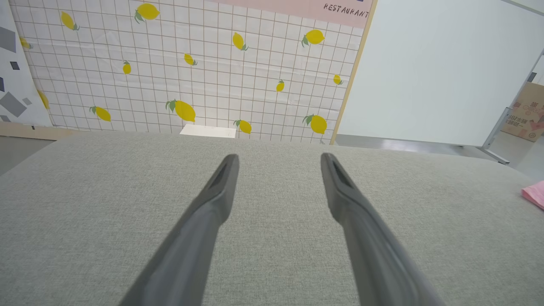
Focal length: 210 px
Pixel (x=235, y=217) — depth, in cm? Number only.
24

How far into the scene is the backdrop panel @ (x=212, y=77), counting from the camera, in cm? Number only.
80

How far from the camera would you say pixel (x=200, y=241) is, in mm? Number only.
68

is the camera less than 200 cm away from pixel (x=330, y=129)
yes

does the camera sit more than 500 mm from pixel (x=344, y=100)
yes

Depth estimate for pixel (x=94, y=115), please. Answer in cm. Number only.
84

